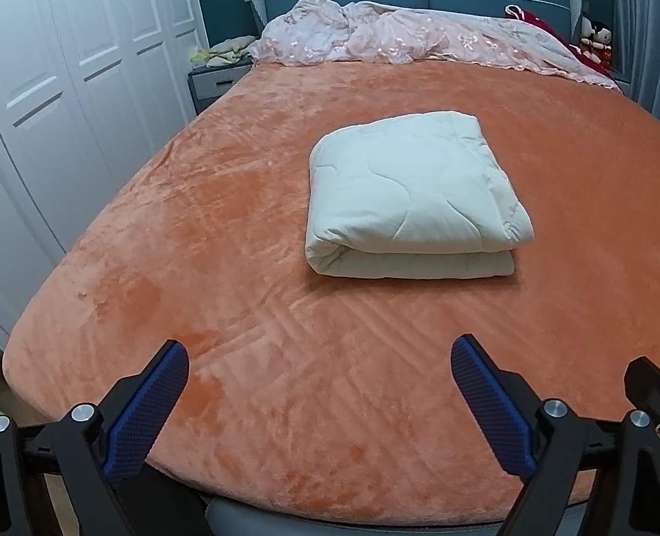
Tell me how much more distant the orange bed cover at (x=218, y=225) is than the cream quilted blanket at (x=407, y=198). About 5.9 inches.
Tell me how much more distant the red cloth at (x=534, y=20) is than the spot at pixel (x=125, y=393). About 42.8 inches.
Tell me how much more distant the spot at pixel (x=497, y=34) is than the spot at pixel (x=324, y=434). About 33.5 inches.
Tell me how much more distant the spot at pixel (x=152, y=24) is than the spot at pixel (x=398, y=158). About 33.9 inches.
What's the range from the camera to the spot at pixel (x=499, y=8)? About 49.3 inches.
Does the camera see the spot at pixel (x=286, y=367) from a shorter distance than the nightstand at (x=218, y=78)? Yep.
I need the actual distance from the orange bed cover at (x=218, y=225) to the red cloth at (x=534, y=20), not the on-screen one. About 72.0 inches.
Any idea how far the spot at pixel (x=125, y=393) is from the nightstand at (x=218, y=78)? About 79.5 inches.
